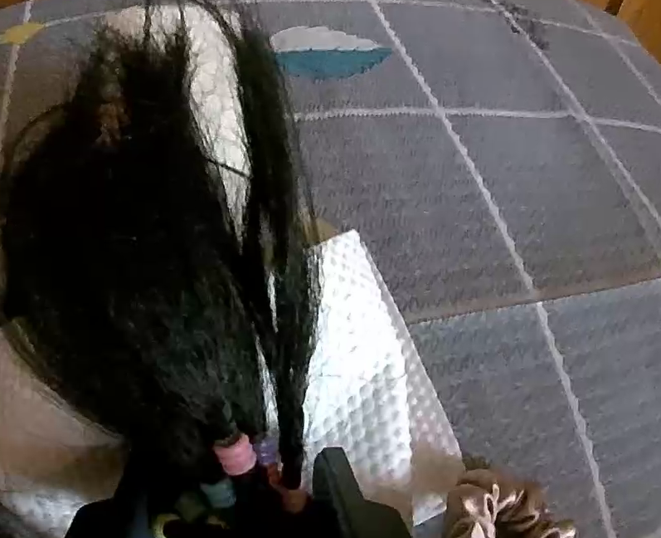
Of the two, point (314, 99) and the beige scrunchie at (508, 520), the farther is point (314, 99).
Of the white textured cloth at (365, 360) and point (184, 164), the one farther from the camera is the white textured cloth at (365, 360).
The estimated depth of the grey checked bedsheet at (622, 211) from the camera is 9.5 in.
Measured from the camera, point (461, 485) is 5.6 in away.
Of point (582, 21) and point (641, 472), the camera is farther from point (582, 21).
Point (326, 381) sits 5.0 in from the camera.
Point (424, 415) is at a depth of 6.3 in.
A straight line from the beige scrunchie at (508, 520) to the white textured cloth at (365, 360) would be 2.8 in long.
